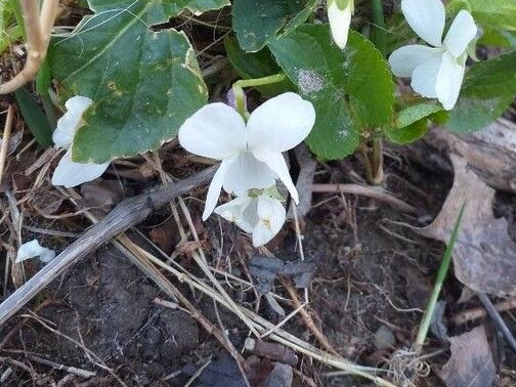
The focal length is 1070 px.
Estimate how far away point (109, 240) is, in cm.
16.9
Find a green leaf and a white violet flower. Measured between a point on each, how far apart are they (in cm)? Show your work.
Green leaf: pixel (131, 47), depth ≈ 16.4 cm
White violet flower: pixel (248, 143), depth ≈ 15.1 cm
Offset in the image plane ≈ 2.3 cm
Depth offset = 16.4 − 15.1 = 1.3 cm
Total distance = √(offset in the image plane² + depth offset²) = √(2.3² + 1.3²) = 2.6 cm
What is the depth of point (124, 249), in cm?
17.1
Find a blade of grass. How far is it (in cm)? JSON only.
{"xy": [437, 285], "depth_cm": 18.6}
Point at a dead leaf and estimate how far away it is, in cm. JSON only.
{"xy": [482, 238], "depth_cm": 19.8}
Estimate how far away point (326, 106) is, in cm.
16.9
